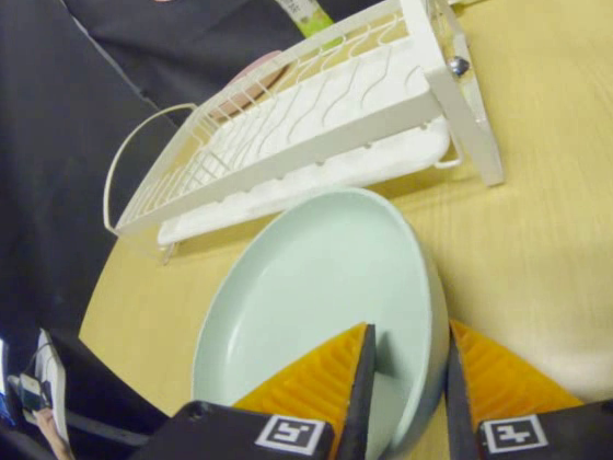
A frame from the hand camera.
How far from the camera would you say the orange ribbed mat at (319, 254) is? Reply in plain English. I can't answer that: there isn't an orange ribbed mat in the photo.
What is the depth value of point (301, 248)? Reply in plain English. 23.8cm from the camera.
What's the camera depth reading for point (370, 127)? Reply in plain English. About 16.8cm.
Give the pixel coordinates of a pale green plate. (316, 289)
